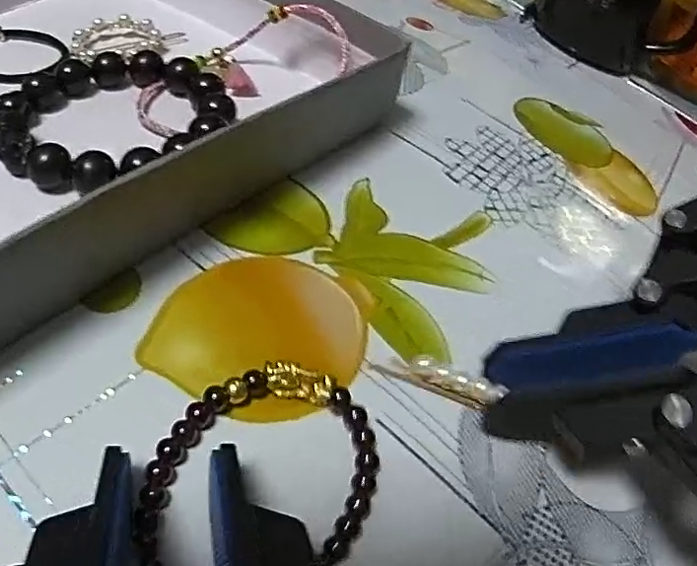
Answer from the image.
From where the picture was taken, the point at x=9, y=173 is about 175 mm away.
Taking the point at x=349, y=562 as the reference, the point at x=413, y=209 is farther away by 88 mm.
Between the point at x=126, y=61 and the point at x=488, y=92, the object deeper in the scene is the point at x=488, y=92.
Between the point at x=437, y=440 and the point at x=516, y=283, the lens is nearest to the point at x=437, y=440.
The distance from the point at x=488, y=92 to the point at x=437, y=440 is 204 mm.
